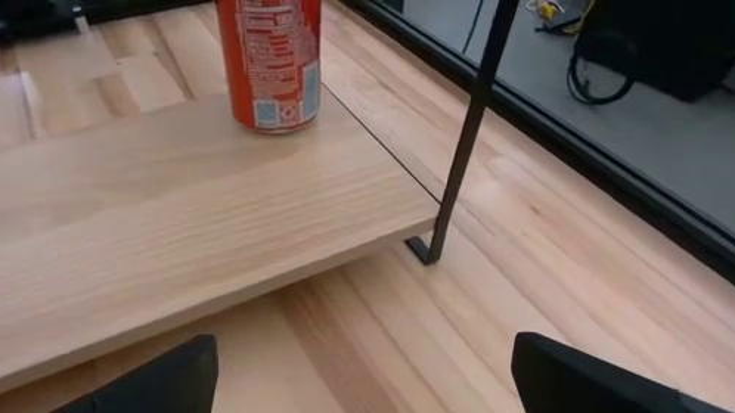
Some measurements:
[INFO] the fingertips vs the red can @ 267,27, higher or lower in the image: lower
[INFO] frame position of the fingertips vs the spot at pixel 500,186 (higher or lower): lower
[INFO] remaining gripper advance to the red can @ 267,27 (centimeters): 22
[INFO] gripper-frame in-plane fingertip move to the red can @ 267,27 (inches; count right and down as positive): [-2, -4]
